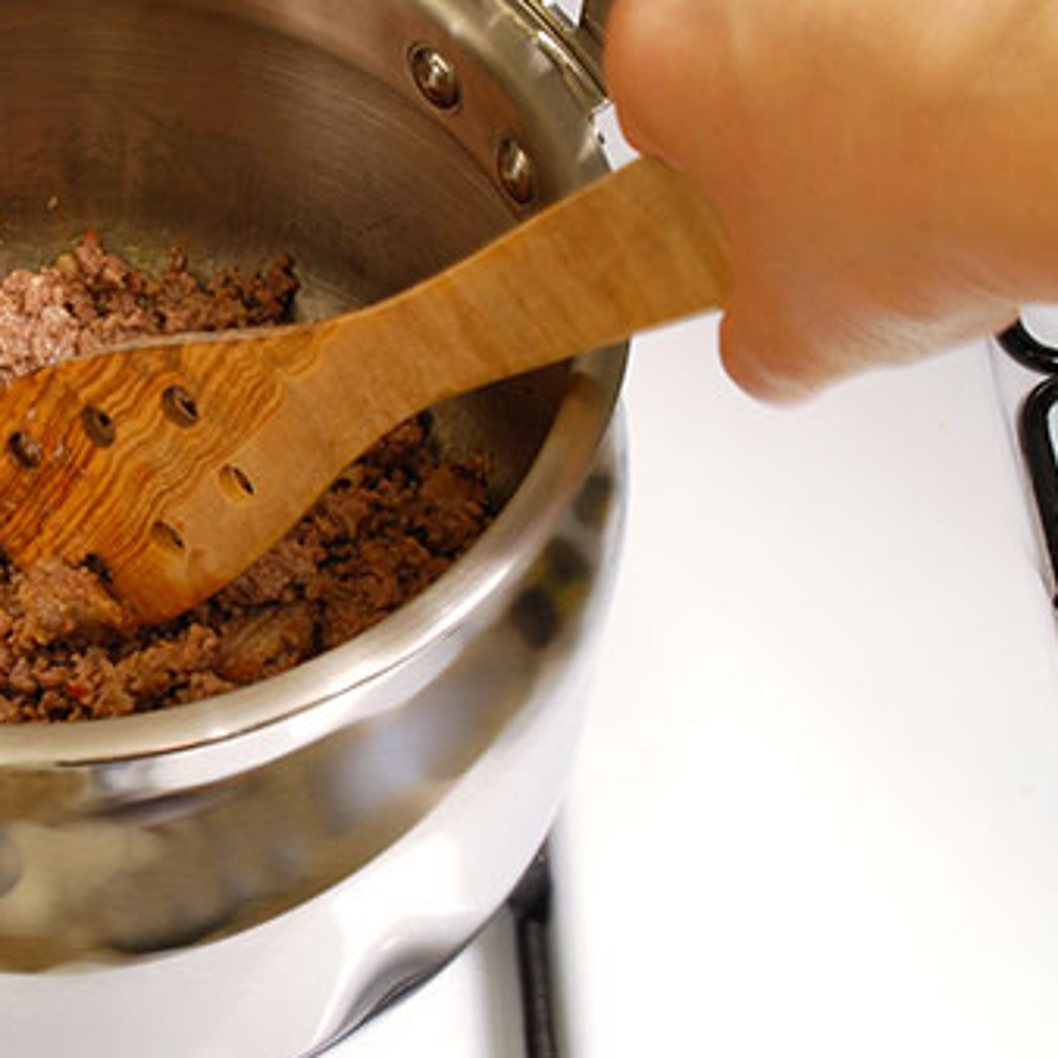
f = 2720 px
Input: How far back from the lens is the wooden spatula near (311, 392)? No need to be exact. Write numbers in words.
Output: Fifty-three centimetres
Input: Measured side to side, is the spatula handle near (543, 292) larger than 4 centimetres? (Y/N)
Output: N
